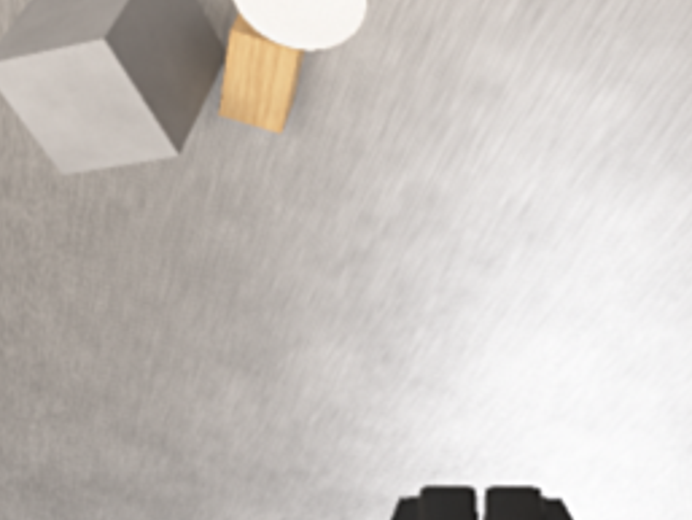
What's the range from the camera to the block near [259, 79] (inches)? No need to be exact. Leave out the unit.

17

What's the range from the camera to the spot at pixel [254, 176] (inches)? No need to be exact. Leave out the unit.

20

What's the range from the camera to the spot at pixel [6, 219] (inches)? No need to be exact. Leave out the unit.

22

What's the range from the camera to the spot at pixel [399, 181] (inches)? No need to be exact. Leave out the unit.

19

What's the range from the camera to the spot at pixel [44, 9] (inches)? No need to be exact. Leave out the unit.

16

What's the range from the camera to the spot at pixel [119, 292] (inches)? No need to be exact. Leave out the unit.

24

